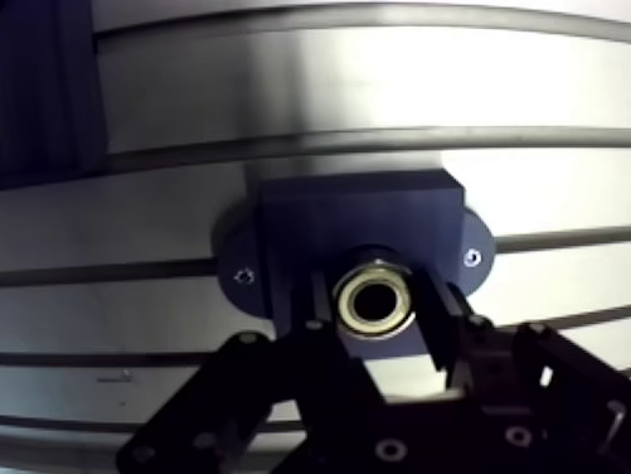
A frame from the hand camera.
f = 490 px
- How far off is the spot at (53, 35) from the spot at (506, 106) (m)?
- About 0.181 meters.
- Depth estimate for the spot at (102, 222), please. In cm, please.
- Roughly 19.3 centimeters.
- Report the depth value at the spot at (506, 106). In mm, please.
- Close to 184 millimeters.
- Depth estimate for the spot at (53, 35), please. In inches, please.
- Somewhere near 6.0 inches.
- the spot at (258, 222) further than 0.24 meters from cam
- No.
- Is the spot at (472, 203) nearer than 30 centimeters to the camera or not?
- Yes.
